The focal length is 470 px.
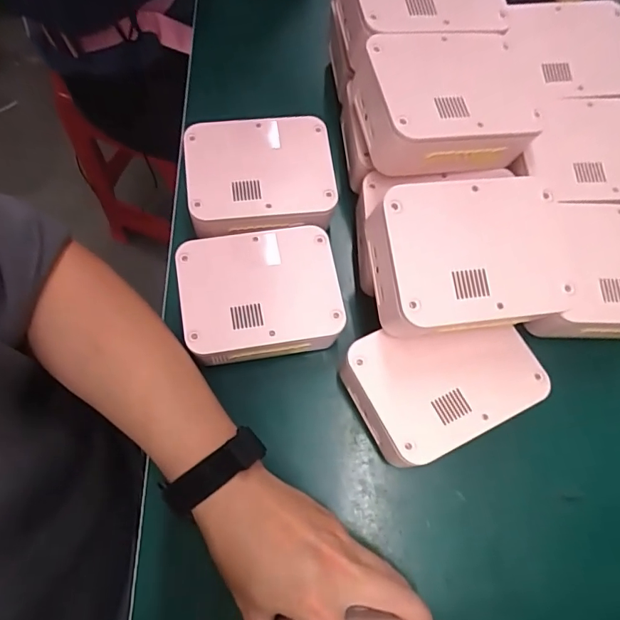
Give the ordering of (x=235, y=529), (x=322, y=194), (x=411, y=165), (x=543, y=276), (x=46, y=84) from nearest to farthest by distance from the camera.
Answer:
(x=235, y=529) → (x=543, y=276) → (x=411, y=165) → (x=322, y=194) → (x=46, y=84)

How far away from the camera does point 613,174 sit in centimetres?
39.4

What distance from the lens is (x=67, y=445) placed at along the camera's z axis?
0.33 metres

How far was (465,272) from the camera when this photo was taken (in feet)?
1.04

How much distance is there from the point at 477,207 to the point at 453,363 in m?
0.11

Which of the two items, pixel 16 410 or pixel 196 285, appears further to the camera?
pixel 196 285

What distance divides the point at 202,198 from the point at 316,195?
0.317 ft

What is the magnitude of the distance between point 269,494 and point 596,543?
0.846ft

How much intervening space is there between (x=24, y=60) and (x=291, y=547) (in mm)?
1712

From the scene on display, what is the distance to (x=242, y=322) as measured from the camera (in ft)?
1.19

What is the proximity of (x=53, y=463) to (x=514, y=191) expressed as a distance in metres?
0.37

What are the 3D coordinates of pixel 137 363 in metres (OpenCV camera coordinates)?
(-0.120, 0.037, 0.313)

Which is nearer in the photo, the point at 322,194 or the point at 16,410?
the point at 16,410

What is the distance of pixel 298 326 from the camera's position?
36.4 centimetres

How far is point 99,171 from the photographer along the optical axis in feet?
3.26

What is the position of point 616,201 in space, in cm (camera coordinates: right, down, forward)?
(23.9, -8.4, 38.9)

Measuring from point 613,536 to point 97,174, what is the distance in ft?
3.46

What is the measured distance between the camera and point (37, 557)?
0.29 metres

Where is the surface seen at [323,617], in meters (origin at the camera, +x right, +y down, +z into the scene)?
(0.007, 0.182, 0.270)

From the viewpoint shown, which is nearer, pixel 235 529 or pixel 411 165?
pixel 235 529

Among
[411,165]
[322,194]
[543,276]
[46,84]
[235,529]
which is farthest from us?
[46,84]

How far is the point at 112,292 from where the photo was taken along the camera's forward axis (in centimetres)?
32.7

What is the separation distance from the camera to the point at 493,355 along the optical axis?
353mm
